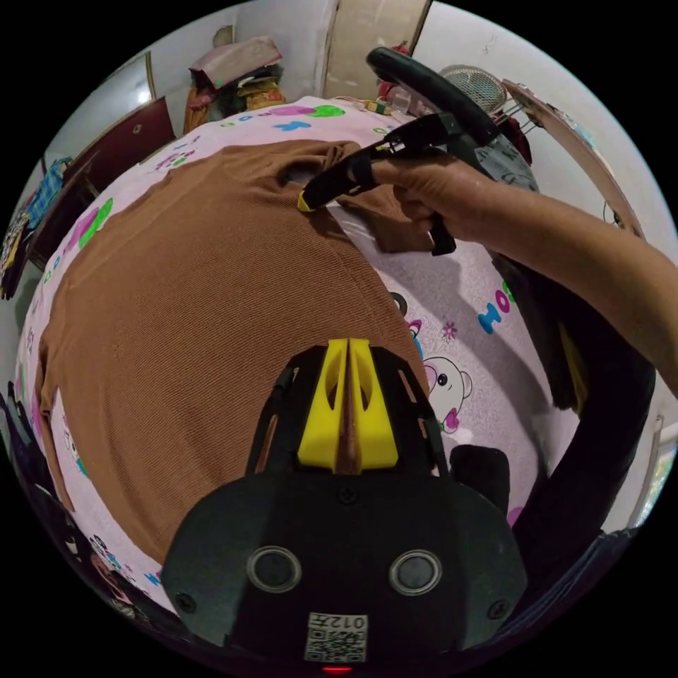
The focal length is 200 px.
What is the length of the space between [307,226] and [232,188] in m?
0.155

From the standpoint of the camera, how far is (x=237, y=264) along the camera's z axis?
19.5cm

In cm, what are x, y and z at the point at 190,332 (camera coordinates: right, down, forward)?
(-15.8, -1.1, 17.0)

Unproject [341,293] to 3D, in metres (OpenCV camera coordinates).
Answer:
(-0.002, -0.053, 0.203)

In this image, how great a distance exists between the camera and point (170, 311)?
0.562 ft

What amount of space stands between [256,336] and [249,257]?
0.315 feet

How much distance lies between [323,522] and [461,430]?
0.227 metres

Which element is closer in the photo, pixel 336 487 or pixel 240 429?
pixel 336 487

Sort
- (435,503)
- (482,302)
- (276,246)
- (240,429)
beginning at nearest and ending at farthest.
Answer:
(435,503) < (240,429) < (276,246) < (482,302)

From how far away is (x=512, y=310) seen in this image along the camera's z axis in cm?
26.6

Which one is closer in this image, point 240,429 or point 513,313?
point 240,429

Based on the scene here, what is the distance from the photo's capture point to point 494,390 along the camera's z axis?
223 mm

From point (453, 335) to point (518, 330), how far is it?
164mm

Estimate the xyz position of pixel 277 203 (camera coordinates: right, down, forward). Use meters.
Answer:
(-0.089, -0.190, 0.223)

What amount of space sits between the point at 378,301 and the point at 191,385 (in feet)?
0.688

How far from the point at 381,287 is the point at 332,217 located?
0.380ft

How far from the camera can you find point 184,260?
187 mm

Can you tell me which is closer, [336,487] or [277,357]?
[336,487]

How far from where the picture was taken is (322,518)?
41mm

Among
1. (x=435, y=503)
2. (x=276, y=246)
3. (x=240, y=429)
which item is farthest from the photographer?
(x=276, y=246)

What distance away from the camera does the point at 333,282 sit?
205 mm

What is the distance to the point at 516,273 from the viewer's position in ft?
0.970

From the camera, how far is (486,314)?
9.78 inches
